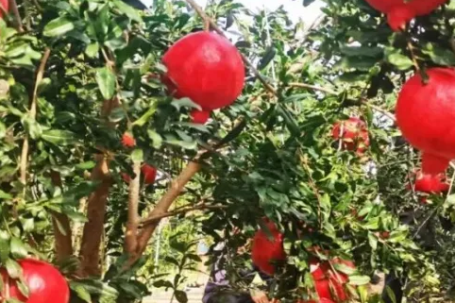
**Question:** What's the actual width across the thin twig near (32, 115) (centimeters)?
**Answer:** About 1.0cm, judging by the image.

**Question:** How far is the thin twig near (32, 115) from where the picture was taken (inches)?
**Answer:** Looks like 34.1in.

